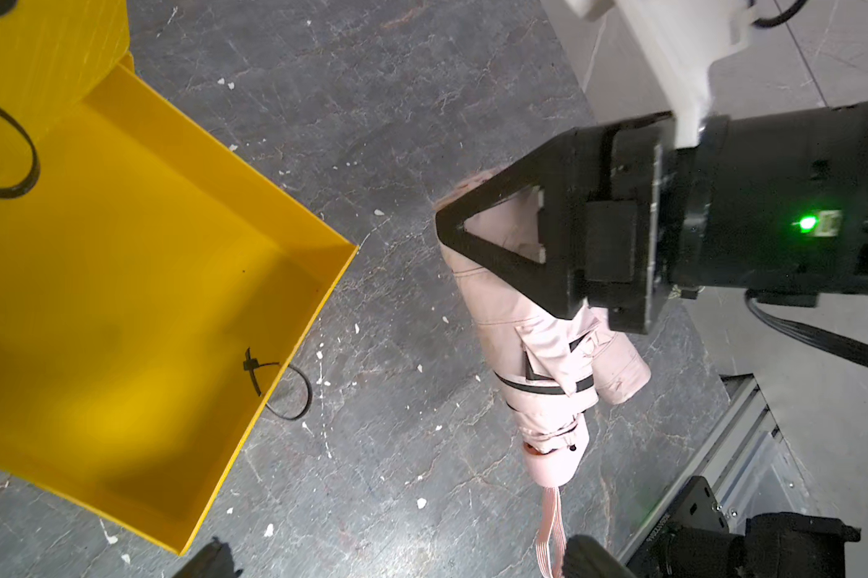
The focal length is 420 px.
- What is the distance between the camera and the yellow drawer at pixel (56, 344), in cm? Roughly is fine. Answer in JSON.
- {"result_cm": 24}
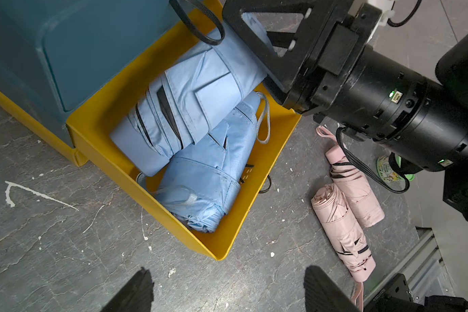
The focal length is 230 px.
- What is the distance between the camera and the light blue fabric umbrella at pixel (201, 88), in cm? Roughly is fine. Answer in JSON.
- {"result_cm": 17}
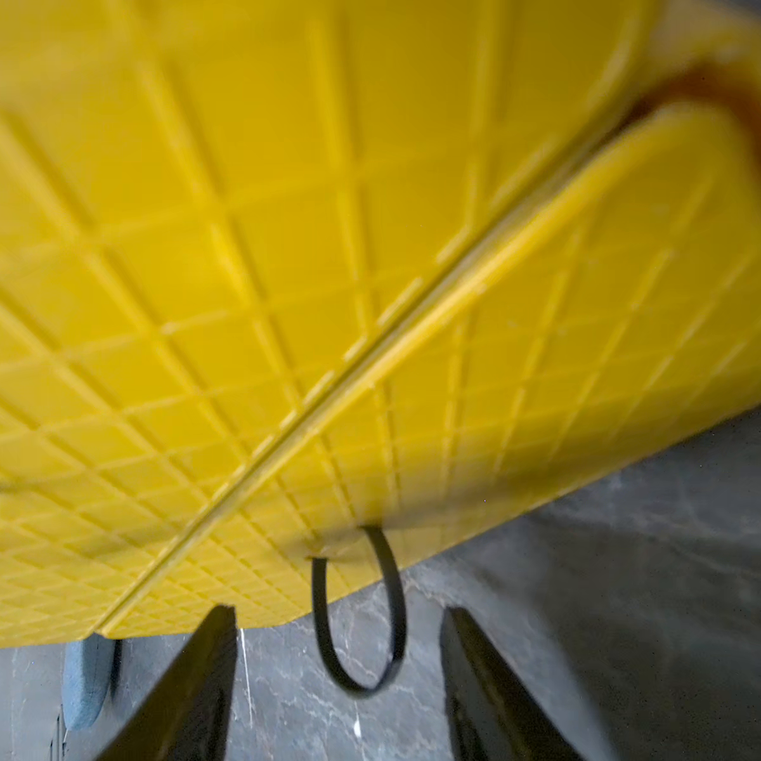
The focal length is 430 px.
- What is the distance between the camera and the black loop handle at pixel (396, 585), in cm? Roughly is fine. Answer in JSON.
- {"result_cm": 9}
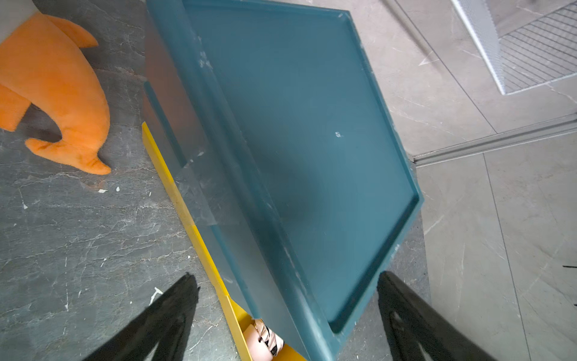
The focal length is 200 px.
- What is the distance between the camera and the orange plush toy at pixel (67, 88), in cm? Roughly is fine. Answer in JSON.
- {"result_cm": 20}
